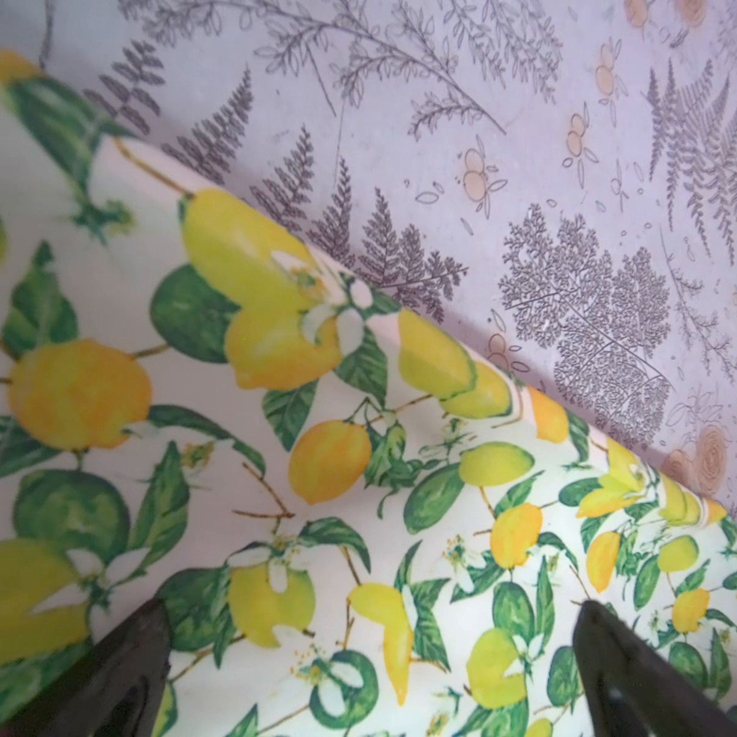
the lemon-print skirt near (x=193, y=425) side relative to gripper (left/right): Left.
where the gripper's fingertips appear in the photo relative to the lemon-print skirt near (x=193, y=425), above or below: Below.
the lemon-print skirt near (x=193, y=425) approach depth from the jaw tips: 21 mm.
